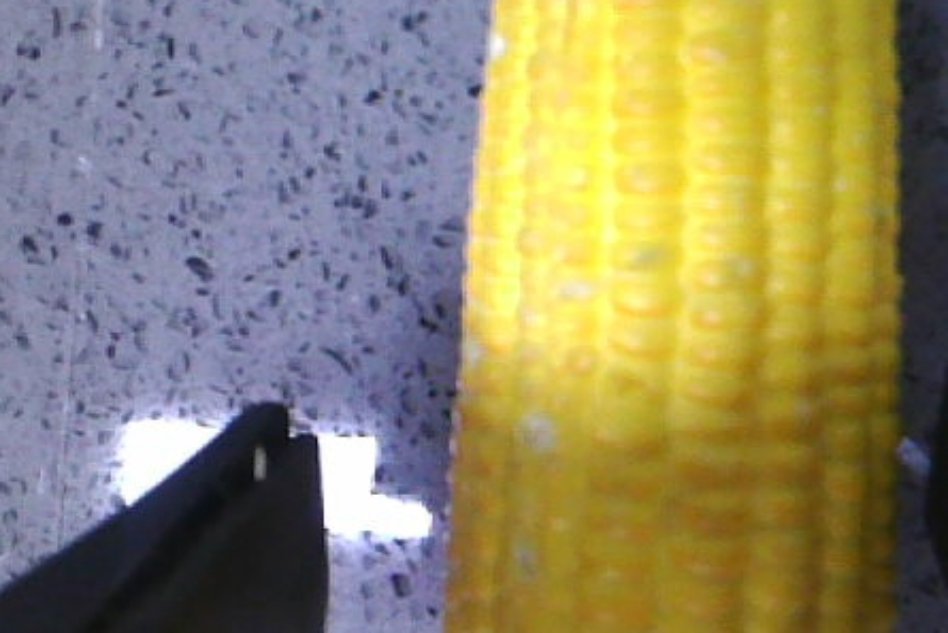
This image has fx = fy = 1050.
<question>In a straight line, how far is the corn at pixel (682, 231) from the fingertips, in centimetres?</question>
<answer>About 3.3 centimetres.</answer>
